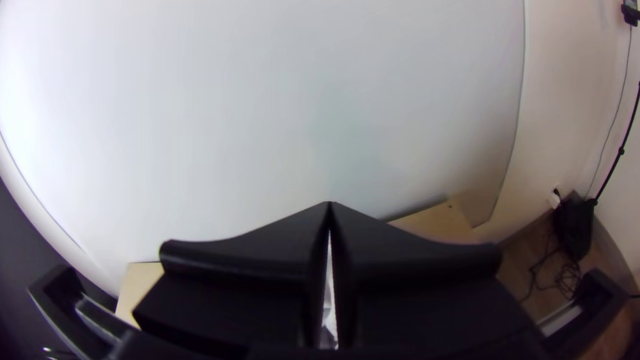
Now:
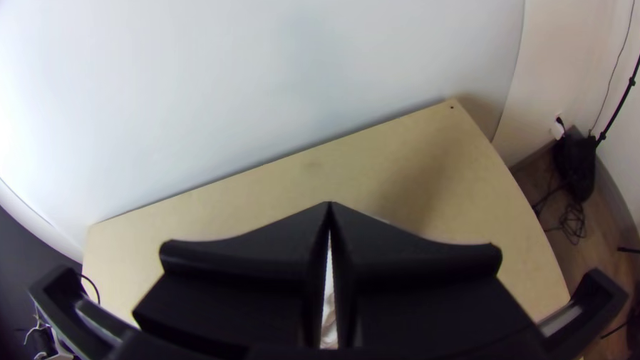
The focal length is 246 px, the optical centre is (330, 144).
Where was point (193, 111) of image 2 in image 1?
[260, 202]
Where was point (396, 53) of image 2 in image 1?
[412, 169]
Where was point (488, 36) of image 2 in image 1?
[485, 146]
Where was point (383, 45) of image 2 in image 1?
[403, 165]
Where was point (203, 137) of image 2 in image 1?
[263, 219]
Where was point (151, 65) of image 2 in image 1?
[232, 168]
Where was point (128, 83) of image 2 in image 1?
[210, 175]
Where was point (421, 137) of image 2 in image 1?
[425, 230]
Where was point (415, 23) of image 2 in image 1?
[427, 148]
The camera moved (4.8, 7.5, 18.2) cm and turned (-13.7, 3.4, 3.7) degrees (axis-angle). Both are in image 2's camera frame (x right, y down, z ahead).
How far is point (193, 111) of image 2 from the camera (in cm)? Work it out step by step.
Same point in image 1: (260, 202)
Lens distortion: too large to triangulate
Estimated depth: about 38.5 cm
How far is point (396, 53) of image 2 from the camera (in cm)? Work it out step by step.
Same point in image 1: (412, 169)
Lens distortion: too large to triangulate
Estimated depth: about 41.0 cm
